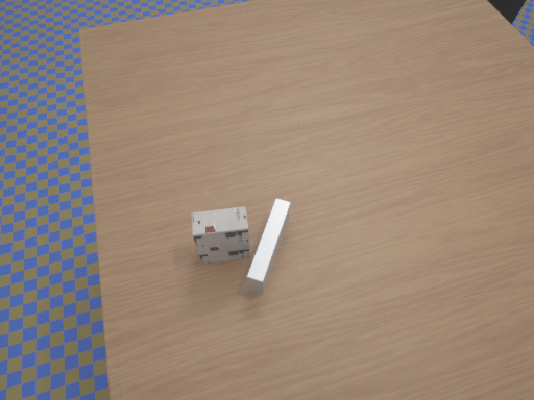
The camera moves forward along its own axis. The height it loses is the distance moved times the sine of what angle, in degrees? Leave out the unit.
59

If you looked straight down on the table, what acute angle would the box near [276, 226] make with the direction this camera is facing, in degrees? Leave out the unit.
17

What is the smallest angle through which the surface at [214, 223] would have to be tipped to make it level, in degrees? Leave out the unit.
0

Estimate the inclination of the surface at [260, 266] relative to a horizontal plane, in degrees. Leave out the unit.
0

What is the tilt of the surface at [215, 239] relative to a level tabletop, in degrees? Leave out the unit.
90

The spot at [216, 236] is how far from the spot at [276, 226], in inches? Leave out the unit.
4

